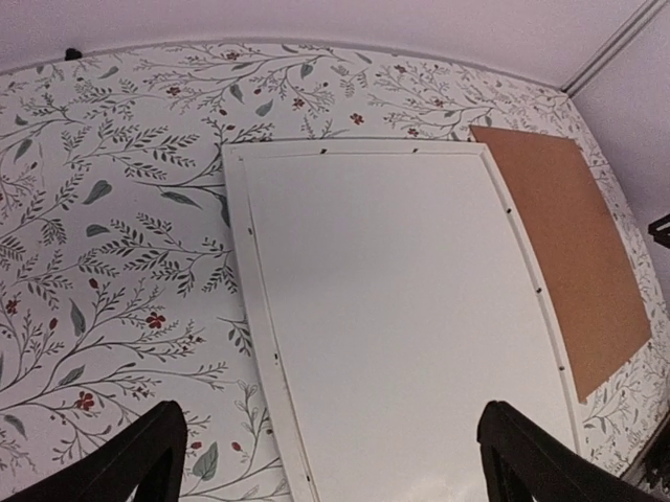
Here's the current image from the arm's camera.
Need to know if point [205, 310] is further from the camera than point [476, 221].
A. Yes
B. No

B.

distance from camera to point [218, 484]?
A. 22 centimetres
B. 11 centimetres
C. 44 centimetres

A.

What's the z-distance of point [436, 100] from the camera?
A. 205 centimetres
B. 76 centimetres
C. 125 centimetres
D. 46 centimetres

D.

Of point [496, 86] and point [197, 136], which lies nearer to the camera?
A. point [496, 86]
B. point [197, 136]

B.

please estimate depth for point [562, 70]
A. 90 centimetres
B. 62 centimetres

B.

